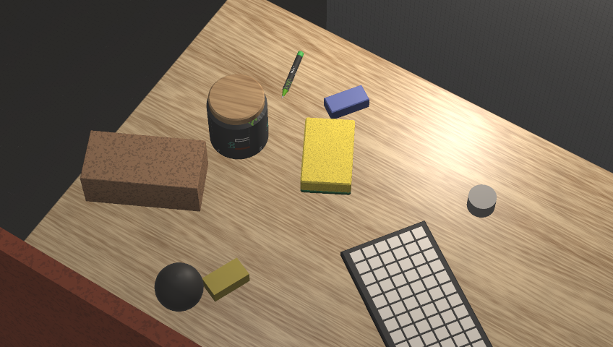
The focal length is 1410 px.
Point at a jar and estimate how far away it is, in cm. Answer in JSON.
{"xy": [237, 116], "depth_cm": 197.9}
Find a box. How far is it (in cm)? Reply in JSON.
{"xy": [144, 170], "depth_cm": 198.0}
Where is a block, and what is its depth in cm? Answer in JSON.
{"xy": [225, 279], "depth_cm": 193.8}
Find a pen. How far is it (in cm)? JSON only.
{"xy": [292, 73], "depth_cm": 213.5}
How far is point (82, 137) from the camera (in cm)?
315.6
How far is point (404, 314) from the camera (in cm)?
191.3
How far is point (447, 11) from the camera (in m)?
2.479
